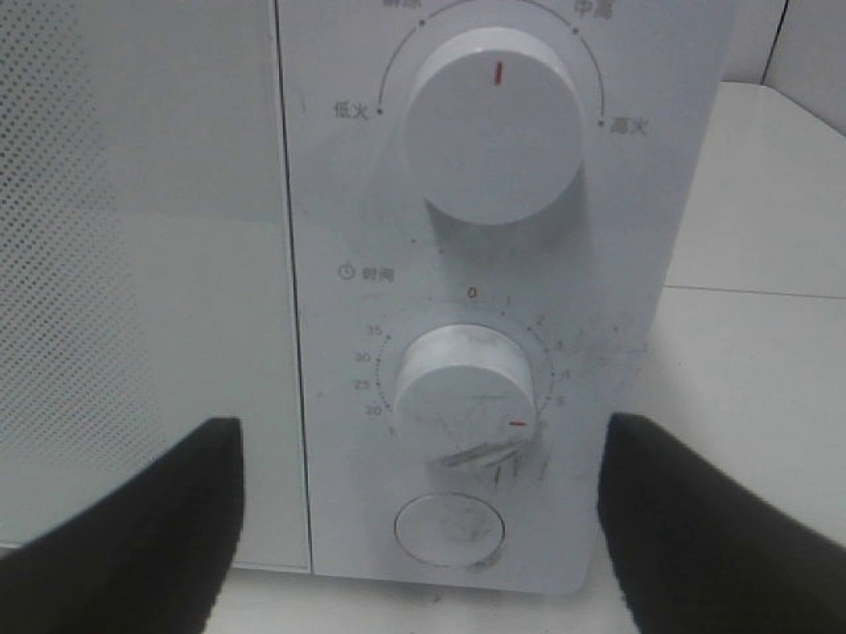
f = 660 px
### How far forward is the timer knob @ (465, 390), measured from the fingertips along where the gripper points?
45 mm

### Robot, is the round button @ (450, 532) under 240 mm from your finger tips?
Yes

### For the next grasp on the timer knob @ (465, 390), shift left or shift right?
Right

